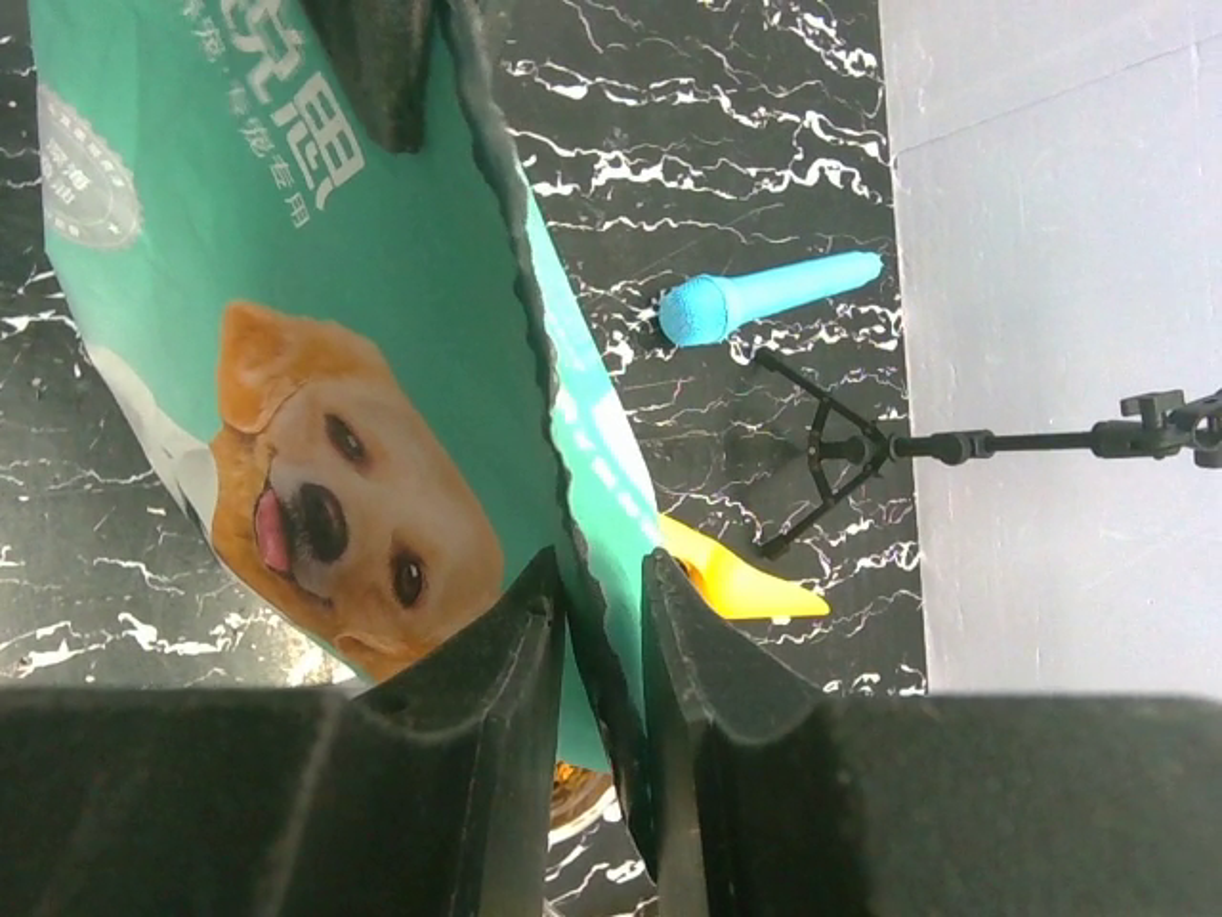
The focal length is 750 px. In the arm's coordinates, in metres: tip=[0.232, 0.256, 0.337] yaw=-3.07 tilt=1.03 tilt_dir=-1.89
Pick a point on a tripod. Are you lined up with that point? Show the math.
Tripod: at (1173, 425)
Spot straight below the gripper: (300, 526)
Gap right in the picture ≈ 0.389 m
Gap up in the picture ≈ 0.057 m
Picture right, in the arm's axes = (cos(yaw), sin(yaw)) = (cos(-3.07), sin(-3.07)) = (-0.997, -0.072)
Picture up, in the arm's axes = (-sin(yaw), cos(yaw)) = (0.072, -0.997)
Move = gap right × picture right + gap up × picture up = 0.389 × (-0.997, -0.072) + 0.057 × (0.072, -0.997) = (-0.384, -0.085) m
Target = tip + move = (0.232, 0.256) + (-0.384, -0.085) = (-0.152, 0.171) m
Distance to move = √((-0.384)² + (-0.085)²) = 0.393 m
Lined up (within 0.02 m)? 0.393 ≥ 0.02, so no
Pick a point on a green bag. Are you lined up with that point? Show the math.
Green bag: at (312, 310)
Spot straight below the gripper: (300, 526)
Gap right in the picture ≈ -0.049 m
Gap up in the picture ≈ 0.053 m
Picture right, in the arm's axes = (cos(yaw), sin(yaw)) = (cos(-3.07), sin(-3.07)) = (-0.997, -0.072)
Picture up, in the arm's axes = (-sin(yaw), cos(yaw)) = (0.072, -0.997)
Move = gap right × picture right + gap up × picture up = -0.049 × (-0.997, -0.072) + 0.053 × (0.072, -0.997) = (0.053, -0.049) m
Target = tip + move = (0.232, 0.256) + (0.053, -0.049) = (0.285, 0.207) m
Distance to move = √(0.053² + (-0.049)²) = 0.072 m
Lined up (within 0.02 m)? 0.072 ≥ 0.02, so no
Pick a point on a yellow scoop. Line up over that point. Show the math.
Yellow scoop: at (736, 591)
Spot straight below the gripper: (300, 526)
Gap right in the picture ≈ 0.276 m
Gap up in the picture ≈ -0.046 m
Picture right, in the arm's axes = (cos(yaw), sin(yaw)) = (cos(-3.07), sin(-3.07)) = (-0.997, -0.072)
Picture up, in the arm's axes = (-sin(yaw), cos(yaw)) = (0.072, -0.997)
Move = gap right × picture right + gap up × picture up = 0.276 × (-0.997, -0.072) + (-0.046) × (0.072, -0.997) = (-0.278, 0.026) m
Target = tip + move = (0.232, 0.256) + (-0.278, 0.026) = (-0.046, 0.282) m
Distance to move = √((-0.278)² + 0.026²) = 0.279 m
Already lined up (within 0.02 m)? 0.279 ≥ 0.02, so no
